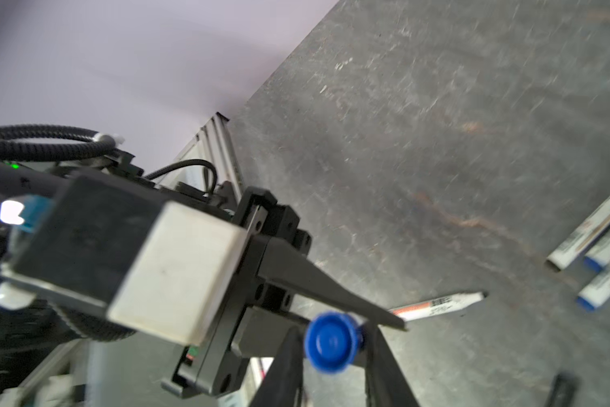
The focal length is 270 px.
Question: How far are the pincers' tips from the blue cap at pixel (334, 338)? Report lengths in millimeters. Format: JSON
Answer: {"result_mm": 23}

